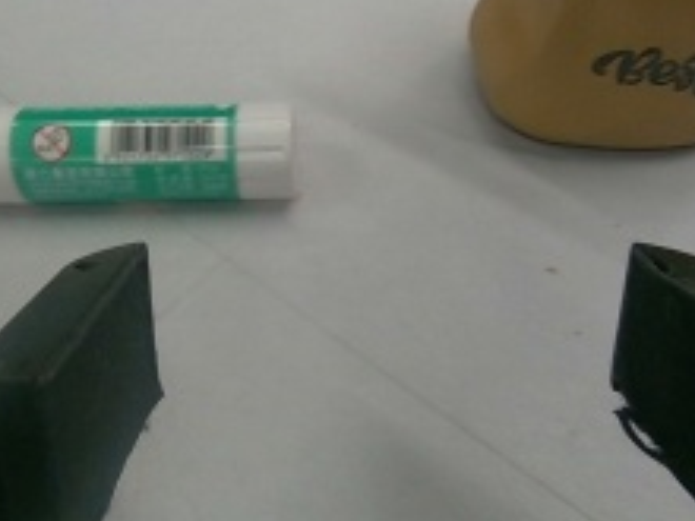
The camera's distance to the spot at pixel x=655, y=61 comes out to 17 cm.
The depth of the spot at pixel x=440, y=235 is 18 cm.
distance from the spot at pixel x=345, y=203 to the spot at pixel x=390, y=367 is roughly 5 cm
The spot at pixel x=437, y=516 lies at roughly 14 cm from the camera.
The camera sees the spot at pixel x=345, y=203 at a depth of 19 cm.
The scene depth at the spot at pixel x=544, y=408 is 15 cm.
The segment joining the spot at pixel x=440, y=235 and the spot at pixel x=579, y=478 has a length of 7 cm.
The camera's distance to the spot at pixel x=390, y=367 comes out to 16 cm.
